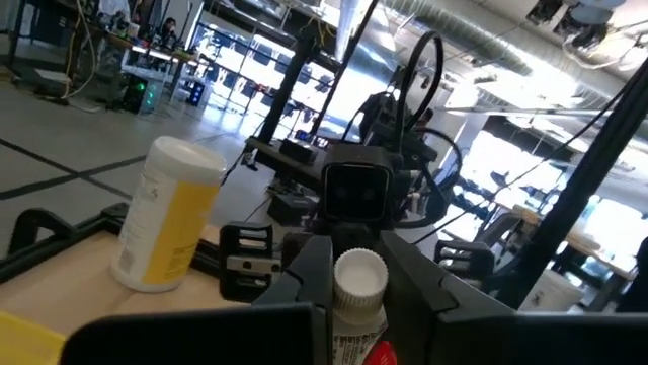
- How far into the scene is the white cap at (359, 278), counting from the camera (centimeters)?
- Somewhere near 8.7 cm.
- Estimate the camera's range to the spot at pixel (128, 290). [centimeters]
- Close to 46.8 cm.
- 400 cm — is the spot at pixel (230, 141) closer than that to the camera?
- No.
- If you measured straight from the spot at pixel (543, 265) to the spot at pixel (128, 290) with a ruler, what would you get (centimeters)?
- Roughly 67.7 cm.
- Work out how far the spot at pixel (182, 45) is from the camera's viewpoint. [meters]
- Close to 4.672 m.
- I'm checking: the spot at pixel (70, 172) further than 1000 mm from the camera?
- Yes.
